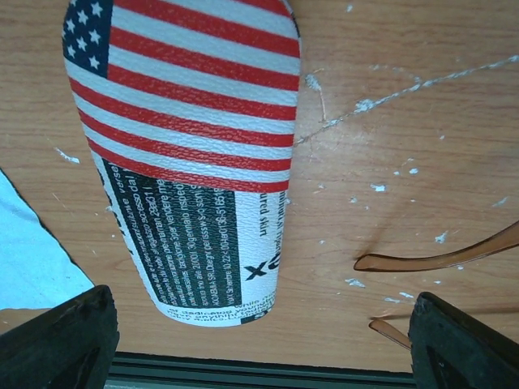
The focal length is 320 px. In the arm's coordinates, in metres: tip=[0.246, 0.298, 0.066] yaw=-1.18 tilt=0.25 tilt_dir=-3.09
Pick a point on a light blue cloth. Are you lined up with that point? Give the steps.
Light blue cloth: at (40, 279)
Spot straight below the gripper: (269, 242)
Error right in the picture ≈ -0.150 m
Error up in the picture ≈ -0.082 m
Picture right, in the arm's axes = (cos(yaw), sin(yaw)) = (cos(-1.18), sin(-1.18)) = (0.381, -0.925)
Picture up, in the arm's axes = (-sin(yaw), cos(yaw)) = (0.925, 0.381)
Move = error right × picture right + error up × picture up = -0.150 × (0.381, -0.925) + (-0.082) × (0.925, 0.381) = (-0.133, 0.108) m
New position = tip + move = (0.246, 0.298) + (-0.133, 0.108) = (0.113, 0.406) m
Length of the move = √((-0.133)² + 0.108²) = 0.171 m
Lined up (within 0.02 m)? 0.171 ≥ 0.02, so no
